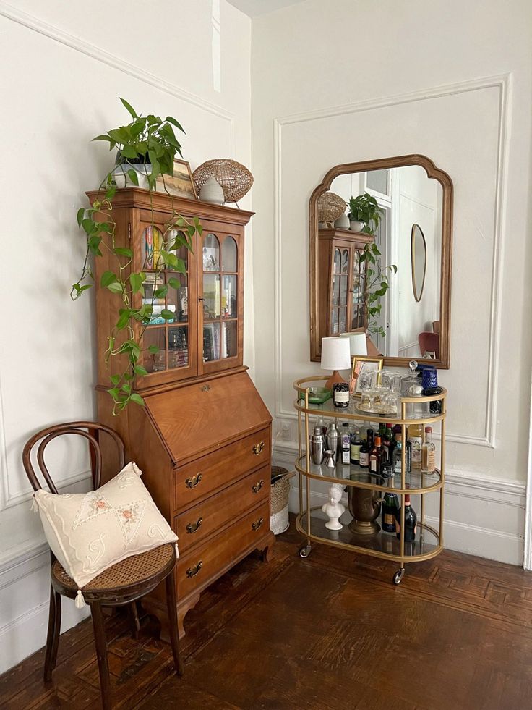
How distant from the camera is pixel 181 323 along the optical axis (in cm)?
252

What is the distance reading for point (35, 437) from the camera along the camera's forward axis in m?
2.16

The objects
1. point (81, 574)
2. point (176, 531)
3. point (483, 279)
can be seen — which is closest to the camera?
point (81, 574)

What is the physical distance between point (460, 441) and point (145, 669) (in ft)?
6.22

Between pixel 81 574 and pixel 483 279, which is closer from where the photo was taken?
pixel 81 574

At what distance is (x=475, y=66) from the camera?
2.79 meters

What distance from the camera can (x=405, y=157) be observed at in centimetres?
302

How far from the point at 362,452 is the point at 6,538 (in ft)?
5.65

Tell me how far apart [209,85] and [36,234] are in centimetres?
153

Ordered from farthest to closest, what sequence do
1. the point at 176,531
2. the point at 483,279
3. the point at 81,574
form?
the point at 483,279 > the point at 176,531 > the point at 81,574

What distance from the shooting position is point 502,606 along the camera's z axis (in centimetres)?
257

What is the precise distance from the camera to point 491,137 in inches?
110

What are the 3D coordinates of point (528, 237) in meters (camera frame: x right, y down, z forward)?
(1.29, -0.58, 2.75)

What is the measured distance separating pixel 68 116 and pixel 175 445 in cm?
143

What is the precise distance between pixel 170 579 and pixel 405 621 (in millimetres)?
1087

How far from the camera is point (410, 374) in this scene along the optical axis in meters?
2.99

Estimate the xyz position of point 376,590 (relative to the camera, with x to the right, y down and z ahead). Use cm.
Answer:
(54, 114, 272)

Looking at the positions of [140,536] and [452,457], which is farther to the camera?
[452,457]

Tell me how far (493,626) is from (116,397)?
188cm

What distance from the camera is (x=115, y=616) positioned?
99.3 inches

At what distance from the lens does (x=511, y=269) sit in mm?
2809

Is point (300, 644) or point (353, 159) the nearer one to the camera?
point (300, 644)

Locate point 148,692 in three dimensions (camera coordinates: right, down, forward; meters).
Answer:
(-0.43, 1.24, 2.06)
